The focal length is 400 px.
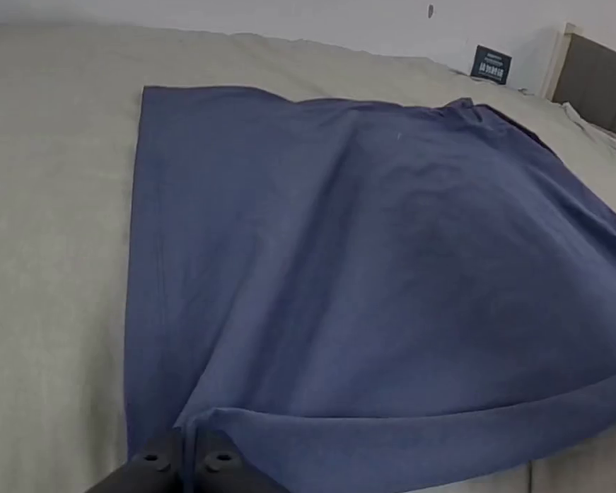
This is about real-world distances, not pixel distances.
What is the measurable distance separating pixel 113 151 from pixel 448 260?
0.288 metres

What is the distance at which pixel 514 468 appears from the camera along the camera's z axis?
0.185 metres

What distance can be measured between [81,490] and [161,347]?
78mm

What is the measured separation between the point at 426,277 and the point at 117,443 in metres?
0.212

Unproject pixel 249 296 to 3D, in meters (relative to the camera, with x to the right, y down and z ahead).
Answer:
(-0.031, 0.027, 0.212)

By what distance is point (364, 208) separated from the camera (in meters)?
0.313

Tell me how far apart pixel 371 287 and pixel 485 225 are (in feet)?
0.511

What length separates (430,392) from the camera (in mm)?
202

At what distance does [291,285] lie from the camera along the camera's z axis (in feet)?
0.753

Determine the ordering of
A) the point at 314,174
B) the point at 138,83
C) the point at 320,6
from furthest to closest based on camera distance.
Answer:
the point at 320,6, the point at 138,83, the point at 314,174

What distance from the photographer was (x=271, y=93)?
0.496 metres

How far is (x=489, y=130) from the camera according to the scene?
1.836 feet

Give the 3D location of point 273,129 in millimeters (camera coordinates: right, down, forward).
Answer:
(-31, -119, 397)

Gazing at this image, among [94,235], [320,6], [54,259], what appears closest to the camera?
[54,259]

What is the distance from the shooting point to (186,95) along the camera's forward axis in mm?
437

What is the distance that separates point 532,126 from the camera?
2.710 ft

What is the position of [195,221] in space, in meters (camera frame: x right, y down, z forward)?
(-0.074, -0.017, 0.258)

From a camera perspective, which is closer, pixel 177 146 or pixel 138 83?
pixel 177 146

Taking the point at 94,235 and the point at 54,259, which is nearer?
the point at 54,259

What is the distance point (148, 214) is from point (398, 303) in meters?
0.172

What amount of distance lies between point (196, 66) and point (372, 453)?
590 mm

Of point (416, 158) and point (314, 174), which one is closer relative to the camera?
point (314, 174)

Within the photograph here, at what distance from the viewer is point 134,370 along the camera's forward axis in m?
0.166
